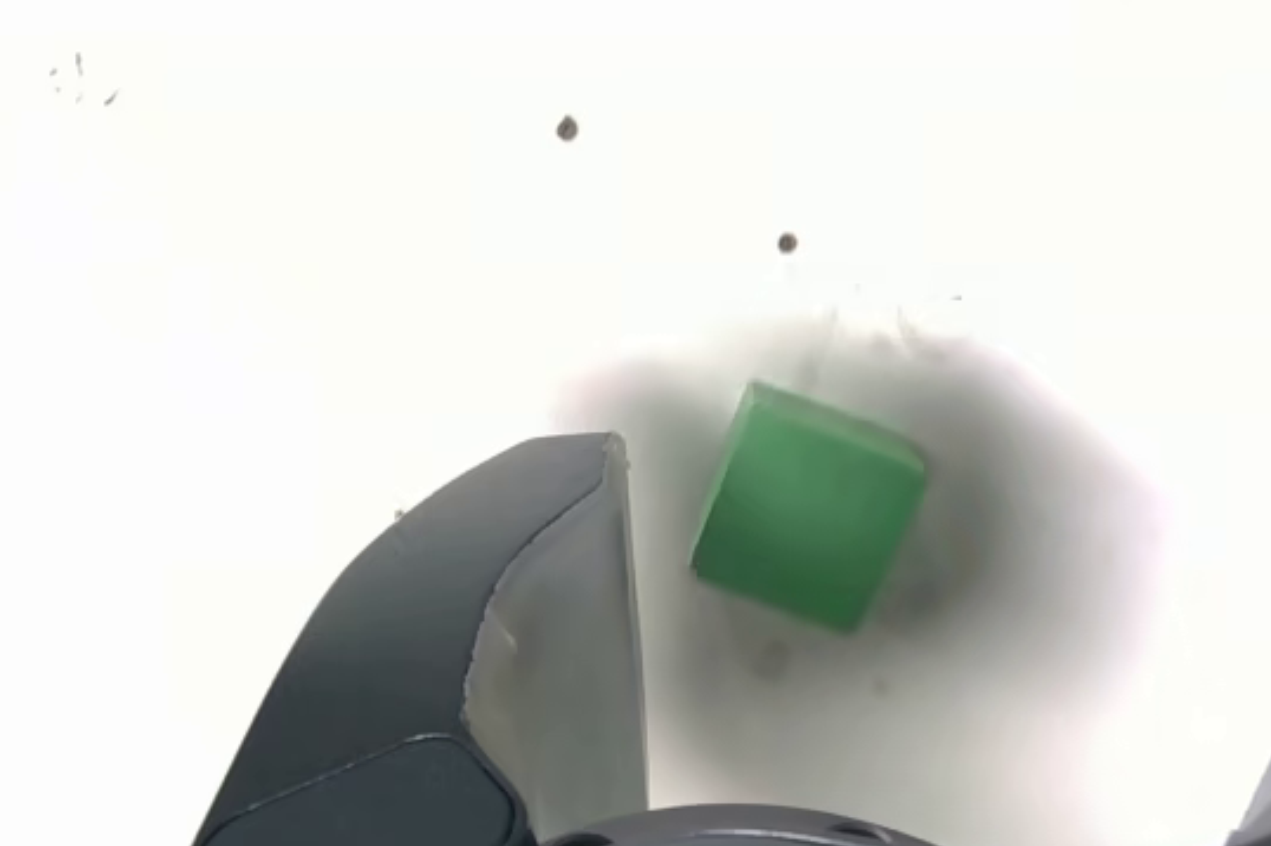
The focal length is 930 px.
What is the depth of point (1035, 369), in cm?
22.0
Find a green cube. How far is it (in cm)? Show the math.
Location: (806, 504)
Edges: (721, 477), (898, 543)
Span in the image = √((898 - 721)² + (543 - 477)²) = 189 px
Physical span ≈ 4.1 cm
Distance from the camera = focal length · physical span / span in the image = 930 · 4.1 / 189 = 20.2 cm
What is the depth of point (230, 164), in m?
0.230
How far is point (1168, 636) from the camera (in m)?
0.235
